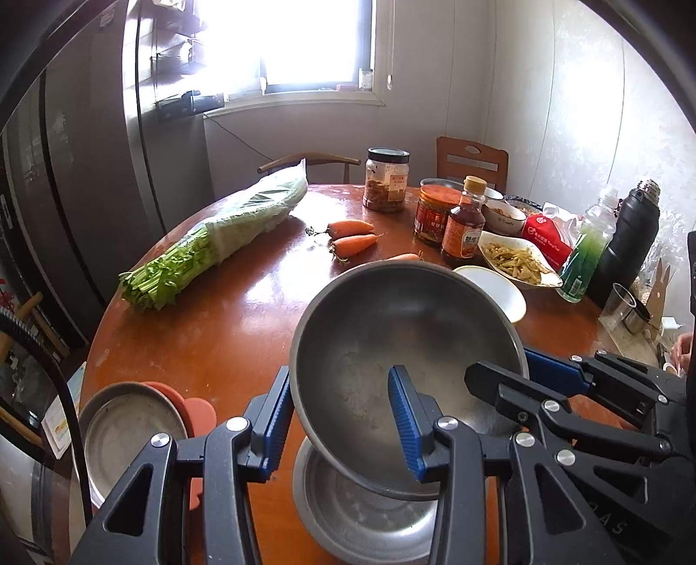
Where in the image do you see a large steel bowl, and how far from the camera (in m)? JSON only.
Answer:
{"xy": [392, 339], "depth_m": 0.153}

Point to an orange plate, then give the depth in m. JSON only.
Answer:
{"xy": [196, 409], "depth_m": 0.195}

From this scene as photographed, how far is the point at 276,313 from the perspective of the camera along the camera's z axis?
334mm

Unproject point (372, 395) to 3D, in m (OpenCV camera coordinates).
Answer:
(0.015, 0.050, 0.140)

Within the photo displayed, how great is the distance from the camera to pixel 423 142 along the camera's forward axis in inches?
47.57

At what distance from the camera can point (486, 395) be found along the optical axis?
110 millimetres

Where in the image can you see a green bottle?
(585,257)

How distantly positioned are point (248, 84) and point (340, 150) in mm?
623

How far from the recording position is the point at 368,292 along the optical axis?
0.469ft

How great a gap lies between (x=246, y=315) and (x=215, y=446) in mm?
278

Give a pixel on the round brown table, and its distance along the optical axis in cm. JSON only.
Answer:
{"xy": [226, 322], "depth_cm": 31.8}

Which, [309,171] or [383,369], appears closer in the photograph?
[383,369]

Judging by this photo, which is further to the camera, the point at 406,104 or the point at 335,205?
the point at 406,104

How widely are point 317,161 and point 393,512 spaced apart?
1376mm

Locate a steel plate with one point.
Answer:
(126,430)

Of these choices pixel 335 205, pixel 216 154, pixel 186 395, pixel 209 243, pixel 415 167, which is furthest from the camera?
pixel 415 167

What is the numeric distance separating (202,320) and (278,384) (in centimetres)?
26.9

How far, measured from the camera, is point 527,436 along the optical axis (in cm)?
6.3

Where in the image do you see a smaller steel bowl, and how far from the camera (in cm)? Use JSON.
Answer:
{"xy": [361, 517], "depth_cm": 16.3}

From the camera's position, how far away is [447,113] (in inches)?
42.94

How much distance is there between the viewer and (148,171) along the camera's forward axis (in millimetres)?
634

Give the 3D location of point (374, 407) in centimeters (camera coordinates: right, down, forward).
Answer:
(1.5, 5.6, 13.6)

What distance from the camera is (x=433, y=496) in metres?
0.080
